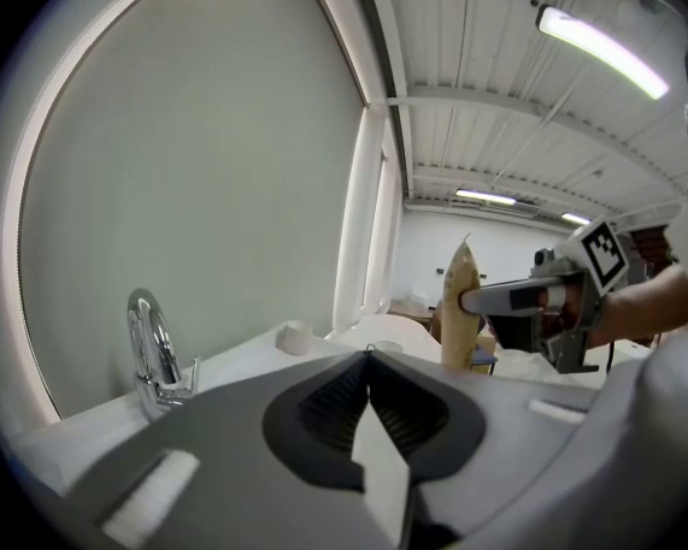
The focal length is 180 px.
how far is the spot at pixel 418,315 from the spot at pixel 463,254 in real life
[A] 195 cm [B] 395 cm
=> [A] 195 cm
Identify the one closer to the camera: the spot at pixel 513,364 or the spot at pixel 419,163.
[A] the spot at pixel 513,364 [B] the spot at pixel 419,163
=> [A] the spot at pixel 513,364
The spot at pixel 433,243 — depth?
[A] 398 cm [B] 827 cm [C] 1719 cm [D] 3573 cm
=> [A] 398 cm
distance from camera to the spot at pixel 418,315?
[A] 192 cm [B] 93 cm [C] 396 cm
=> [A] 192 cm
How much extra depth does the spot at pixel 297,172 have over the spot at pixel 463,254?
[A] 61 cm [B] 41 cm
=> [A] 61 cm
